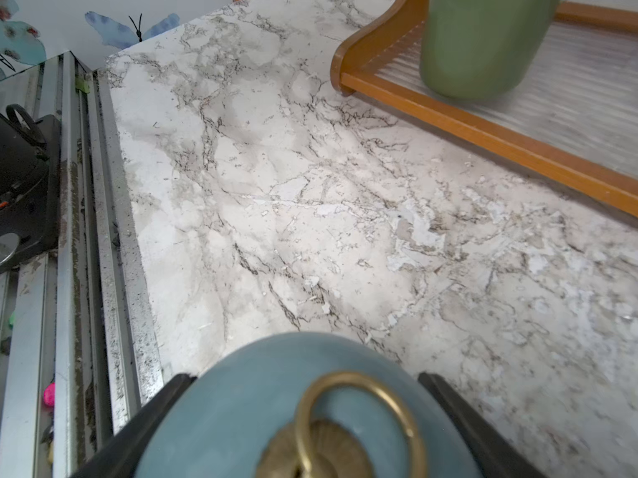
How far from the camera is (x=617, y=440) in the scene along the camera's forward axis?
0.123m

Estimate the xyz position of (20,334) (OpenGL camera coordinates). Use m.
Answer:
(-0.195, -0.058, -0.170)

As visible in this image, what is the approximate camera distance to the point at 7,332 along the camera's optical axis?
0.173m

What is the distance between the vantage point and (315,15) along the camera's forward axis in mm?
362

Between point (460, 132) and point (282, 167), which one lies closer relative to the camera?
point (460, 132)

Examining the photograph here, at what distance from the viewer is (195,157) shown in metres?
0.245

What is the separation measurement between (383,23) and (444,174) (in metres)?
0.141

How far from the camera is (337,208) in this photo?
0.649 feet

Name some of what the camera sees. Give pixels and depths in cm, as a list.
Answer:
- blue canister (243, 417): 6.0 cm

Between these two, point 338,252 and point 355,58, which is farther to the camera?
point 355,58

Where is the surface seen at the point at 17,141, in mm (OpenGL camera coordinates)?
(-259, 78, -220)

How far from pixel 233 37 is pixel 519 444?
453 mm

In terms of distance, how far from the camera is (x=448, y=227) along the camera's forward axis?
180 mm

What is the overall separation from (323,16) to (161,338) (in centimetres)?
39.0

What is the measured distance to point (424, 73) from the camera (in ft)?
0.708

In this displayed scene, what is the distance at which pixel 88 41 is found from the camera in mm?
414

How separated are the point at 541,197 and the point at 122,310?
0.282m

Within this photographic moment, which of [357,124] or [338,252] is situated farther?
[357,124]
